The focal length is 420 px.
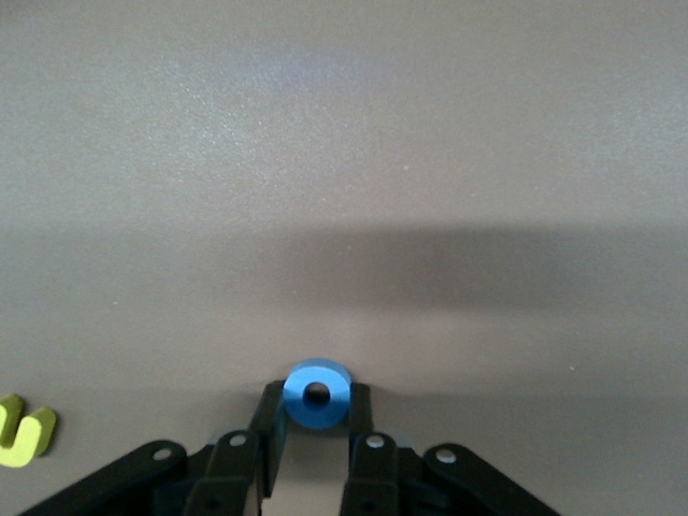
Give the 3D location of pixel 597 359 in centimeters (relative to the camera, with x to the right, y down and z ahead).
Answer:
(9.2, 3.7, 15.1)

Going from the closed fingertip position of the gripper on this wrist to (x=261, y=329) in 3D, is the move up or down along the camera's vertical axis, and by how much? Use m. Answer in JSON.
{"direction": "up", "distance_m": 0.034}

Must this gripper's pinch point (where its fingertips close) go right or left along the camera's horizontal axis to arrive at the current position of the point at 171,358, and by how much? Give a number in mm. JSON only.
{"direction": "left", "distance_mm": 56}

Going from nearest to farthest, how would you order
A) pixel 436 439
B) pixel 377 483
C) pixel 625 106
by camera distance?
pixel 377 483, pixel 625 106, pixel 436 439

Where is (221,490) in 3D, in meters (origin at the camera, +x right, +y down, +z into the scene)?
(-0.028, 0.051, 0.092)

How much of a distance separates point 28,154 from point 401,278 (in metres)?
0.143

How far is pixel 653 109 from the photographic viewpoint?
0.452 ft

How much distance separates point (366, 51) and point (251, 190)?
0.062 meters

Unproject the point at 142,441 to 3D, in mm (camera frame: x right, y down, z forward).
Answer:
(-81, 72, 164)

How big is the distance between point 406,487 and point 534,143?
0.378ft

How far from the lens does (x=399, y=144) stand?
14.4 centimetres

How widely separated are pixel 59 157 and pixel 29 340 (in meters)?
0.072

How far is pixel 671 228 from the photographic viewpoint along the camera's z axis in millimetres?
143

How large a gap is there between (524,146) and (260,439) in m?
0.128

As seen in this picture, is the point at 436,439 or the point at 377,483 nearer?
the point at 377,483

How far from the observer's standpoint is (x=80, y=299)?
15.7 cm

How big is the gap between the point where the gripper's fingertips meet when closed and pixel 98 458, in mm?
92

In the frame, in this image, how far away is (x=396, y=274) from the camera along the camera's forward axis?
150 millimetres

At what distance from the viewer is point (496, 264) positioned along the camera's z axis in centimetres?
14.8

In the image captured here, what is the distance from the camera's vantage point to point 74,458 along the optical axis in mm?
166

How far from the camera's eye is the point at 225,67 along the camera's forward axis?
142mm

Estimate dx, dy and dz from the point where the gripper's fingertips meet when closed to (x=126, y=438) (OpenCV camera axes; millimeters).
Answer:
(-77, 11, 1)

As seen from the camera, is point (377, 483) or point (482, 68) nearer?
point (377, 483)

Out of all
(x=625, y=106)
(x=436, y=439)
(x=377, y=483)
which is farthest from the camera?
(x=436, y=439)

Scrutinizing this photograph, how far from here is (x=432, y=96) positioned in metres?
0.141

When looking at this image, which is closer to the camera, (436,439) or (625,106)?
(625,106)

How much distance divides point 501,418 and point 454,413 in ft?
0.059
